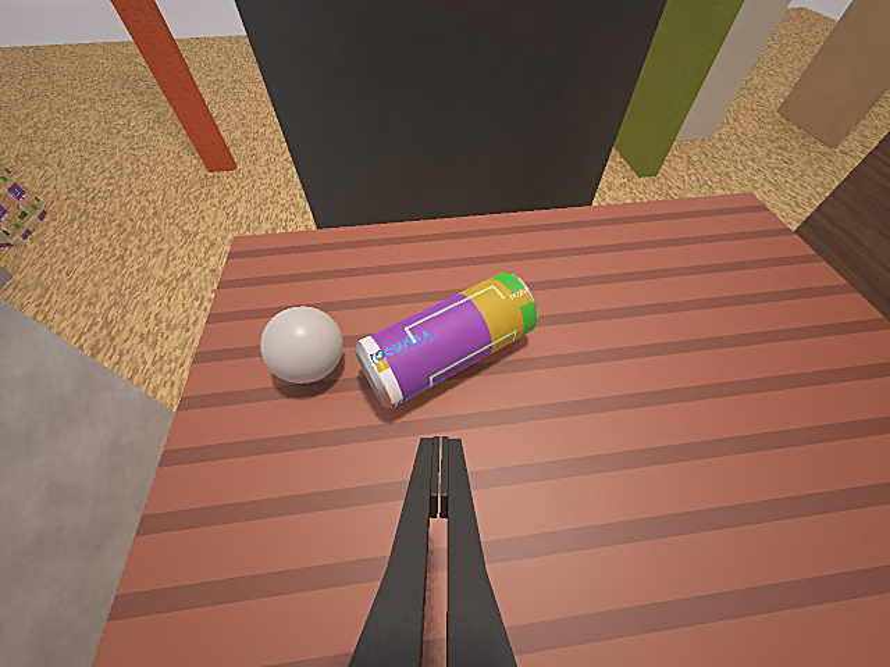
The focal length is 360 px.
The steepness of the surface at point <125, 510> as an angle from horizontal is 90°.
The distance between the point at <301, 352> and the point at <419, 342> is 8cm.
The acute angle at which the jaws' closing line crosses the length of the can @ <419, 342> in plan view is 33°.
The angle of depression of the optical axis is 54°.
